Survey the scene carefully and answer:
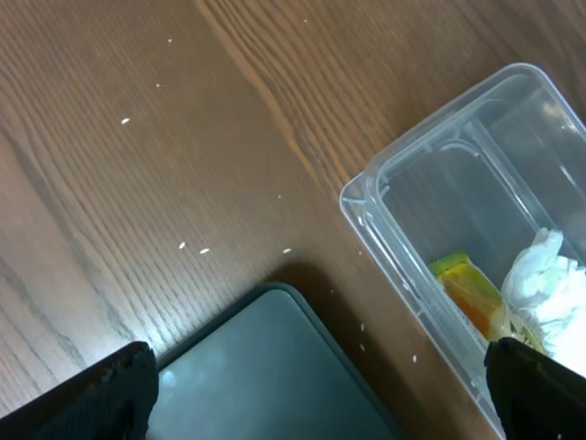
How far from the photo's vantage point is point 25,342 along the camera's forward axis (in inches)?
12.69

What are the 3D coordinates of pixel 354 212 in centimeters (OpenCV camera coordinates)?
(5.2, -0.7, 32.8)

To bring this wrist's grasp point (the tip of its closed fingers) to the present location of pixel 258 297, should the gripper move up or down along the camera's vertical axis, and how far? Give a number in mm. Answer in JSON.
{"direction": "down", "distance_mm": 28}

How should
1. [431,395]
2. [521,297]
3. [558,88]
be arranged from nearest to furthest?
[521,297] < [431,395] < [558,88]

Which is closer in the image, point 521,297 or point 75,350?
point 521,297

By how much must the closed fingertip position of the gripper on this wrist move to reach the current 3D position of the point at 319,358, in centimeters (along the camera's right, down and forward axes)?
(1.6, 7.7, 22.0)

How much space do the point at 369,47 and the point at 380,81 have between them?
0.032m

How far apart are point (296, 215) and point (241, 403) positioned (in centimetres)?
15.5

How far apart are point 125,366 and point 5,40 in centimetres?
37.0

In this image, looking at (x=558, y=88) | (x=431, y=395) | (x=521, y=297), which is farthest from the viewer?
(x=558, y=88)

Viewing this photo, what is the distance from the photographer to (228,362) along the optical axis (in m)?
0.316

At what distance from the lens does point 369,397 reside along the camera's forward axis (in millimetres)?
311

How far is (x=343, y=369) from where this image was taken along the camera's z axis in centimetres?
31.4

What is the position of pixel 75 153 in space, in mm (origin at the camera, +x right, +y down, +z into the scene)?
(-178, -54, 334)

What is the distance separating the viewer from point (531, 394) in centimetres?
7.0

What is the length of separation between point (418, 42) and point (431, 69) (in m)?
0.027

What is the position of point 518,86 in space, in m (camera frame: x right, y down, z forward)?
(0.145, -0.086, 0.245)

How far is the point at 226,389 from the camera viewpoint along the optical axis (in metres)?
0.314

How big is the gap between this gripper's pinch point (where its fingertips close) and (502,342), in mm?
43

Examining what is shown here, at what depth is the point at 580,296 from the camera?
280 millimetres

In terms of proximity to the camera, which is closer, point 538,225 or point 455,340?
point 455,340

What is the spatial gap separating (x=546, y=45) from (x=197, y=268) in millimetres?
364

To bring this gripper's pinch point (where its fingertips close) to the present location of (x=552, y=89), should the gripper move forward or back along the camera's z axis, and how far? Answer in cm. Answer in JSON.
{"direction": "forward", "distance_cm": 13.3}

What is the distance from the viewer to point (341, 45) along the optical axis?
1.119ft

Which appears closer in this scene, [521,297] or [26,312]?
[521,297]

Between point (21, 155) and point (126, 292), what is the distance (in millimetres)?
141

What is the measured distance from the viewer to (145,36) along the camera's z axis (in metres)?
0.342
